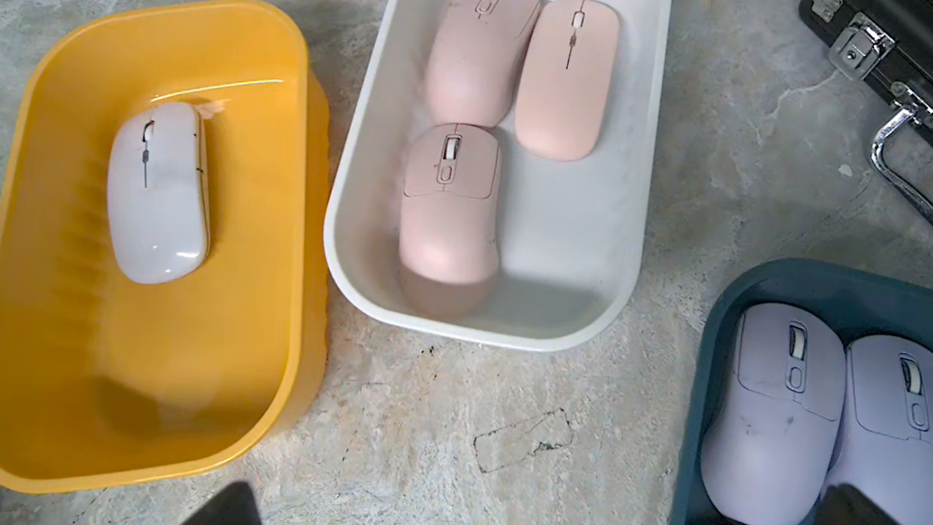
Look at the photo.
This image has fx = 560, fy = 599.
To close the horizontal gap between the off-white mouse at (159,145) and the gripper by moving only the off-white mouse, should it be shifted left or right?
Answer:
right
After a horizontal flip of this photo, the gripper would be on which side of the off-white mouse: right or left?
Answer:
left
